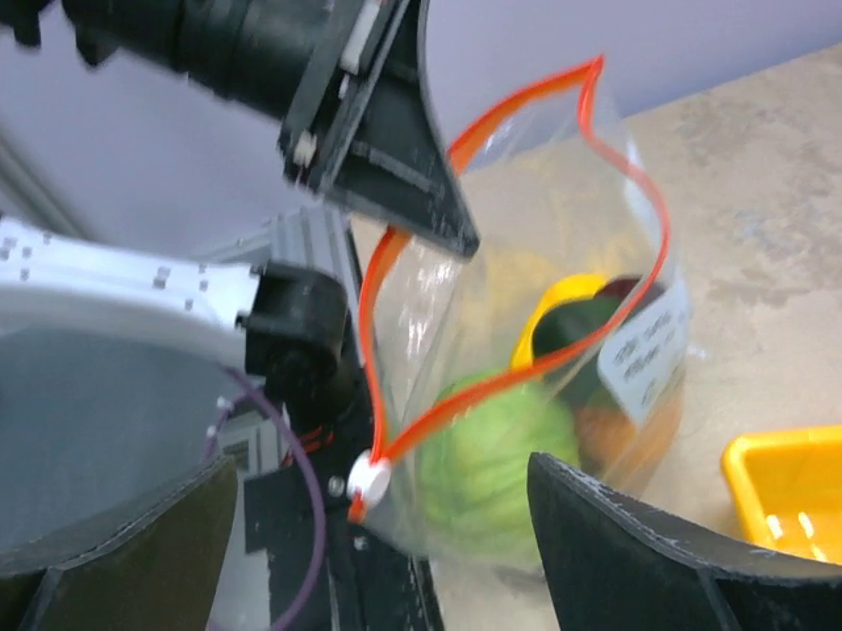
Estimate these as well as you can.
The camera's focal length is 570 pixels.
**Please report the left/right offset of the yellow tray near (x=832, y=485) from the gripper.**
Right 28.6 cm

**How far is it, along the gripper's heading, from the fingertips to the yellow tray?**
10.9 cm

